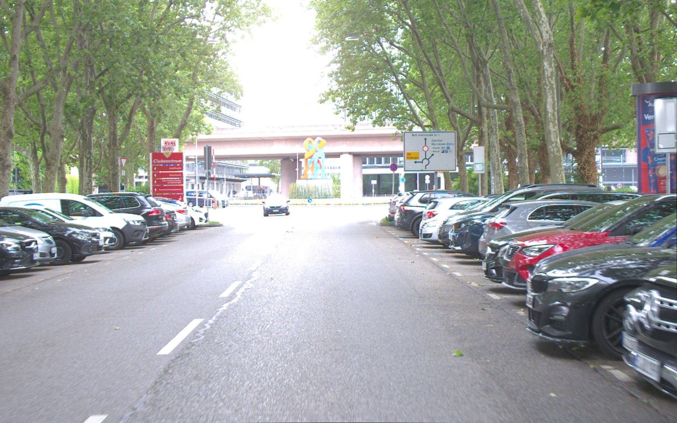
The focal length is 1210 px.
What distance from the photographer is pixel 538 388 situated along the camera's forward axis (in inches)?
368

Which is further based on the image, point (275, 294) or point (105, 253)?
point (105, 253)

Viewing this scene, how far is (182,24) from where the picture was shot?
6219 cm

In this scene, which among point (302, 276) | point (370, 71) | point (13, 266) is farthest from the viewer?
point (370, 71)

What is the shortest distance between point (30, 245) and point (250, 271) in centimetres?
441

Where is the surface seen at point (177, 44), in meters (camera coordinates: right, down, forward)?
(-7.79, -7.91, 59.18)

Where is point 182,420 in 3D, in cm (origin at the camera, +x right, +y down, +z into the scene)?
(-102, 141, 805)

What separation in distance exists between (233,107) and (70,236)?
46898 mm

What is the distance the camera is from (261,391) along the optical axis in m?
9.18

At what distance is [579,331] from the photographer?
11.0m

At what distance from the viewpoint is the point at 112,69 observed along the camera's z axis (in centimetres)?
5409

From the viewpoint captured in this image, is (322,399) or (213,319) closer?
(322,399)

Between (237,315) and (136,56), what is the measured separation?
34794 millimetres

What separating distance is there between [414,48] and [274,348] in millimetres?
58618

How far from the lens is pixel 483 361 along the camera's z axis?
11.0m

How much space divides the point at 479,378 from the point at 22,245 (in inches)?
614

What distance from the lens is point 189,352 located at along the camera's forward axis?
448 inches

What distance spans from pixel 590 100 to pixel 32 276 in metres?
43.8

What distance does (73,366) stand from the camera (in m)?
10.8

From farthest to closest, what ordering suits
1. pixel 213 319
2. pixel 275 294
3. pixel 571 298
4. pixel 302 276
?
1. pixel 302 276
2. pixel 275 294
3. pixel 213 319
4. pixel 571 298

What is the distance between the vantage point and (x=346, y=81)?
2641 inches

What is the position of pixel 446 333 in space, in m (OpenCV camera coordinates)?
(1.19, 1.36, 13.08)

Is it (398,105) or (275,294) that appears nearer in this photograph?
(275,294)
